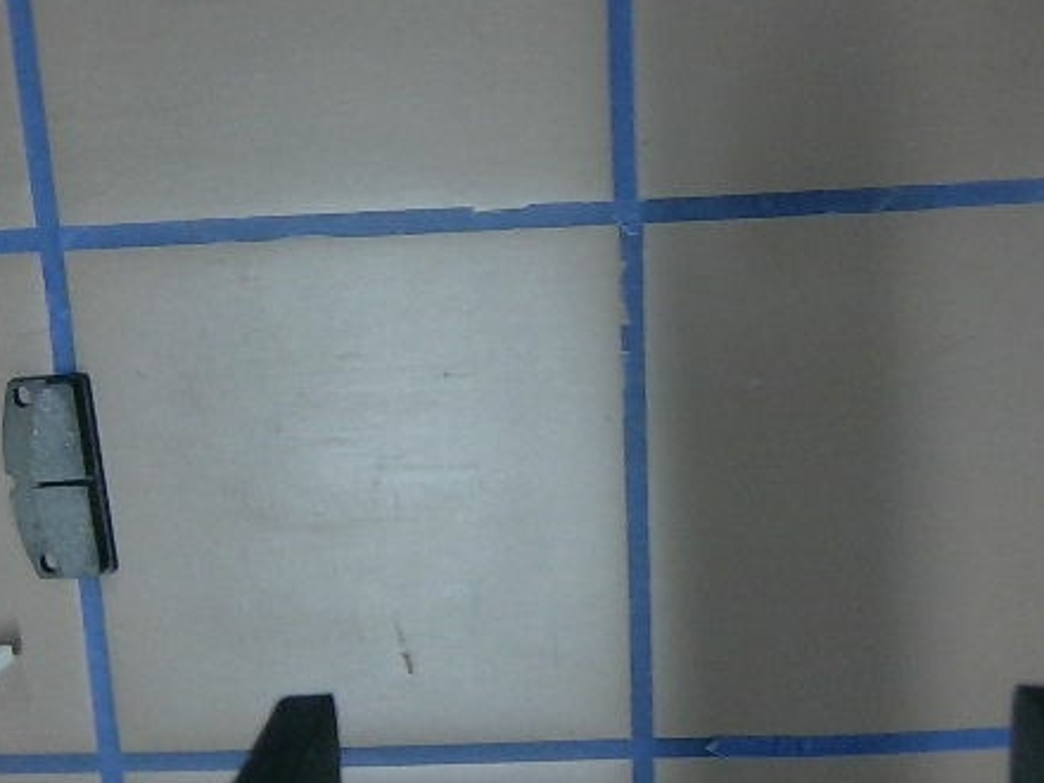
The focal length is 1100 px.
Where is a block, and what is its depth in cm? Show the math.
Location: (62, 475)
Edge pixels: (39, 376), (73, 578)
Size in the image = sqrt((73 - 39)^2 + (578 - 376)^2) = 205 px
Real size ≈ 8.8 cm
Distance = focal length * real size / size in the image = 1100 * 8.8 / 205 = 47.2 cm
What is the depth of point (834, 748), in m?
0.49
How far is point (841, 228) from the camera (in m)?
0.45
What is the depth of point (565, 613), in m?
0.48
